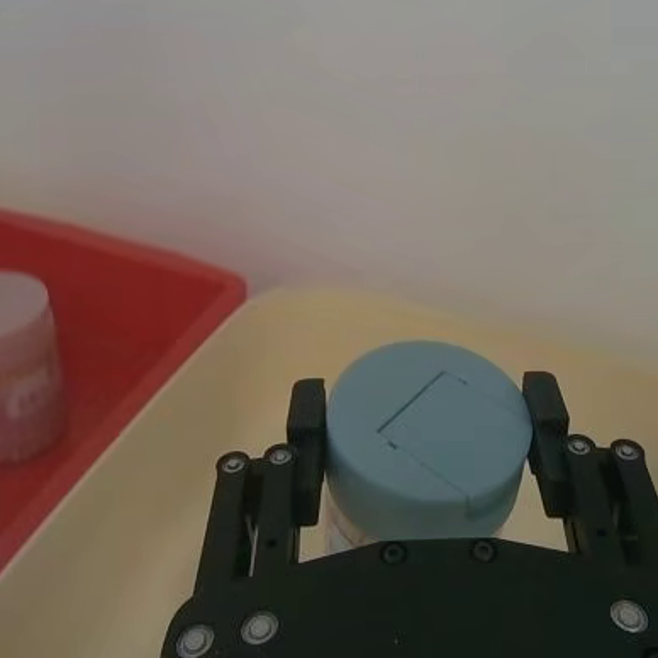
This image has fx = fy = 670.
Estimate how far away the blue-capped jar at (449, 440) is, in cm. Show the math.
True span ≈ 4.6 cm
Opposite edges: (328, 440), (529, 440)
Span in the image = 529 − 328 = 201 px
Depth = focal length × true span / span in the image = 670 × 4.6 / 201 = 15.3 cm
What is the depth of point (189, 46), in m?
0.40
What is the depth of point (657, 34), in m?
0.30
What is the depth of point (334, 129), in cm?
39.2
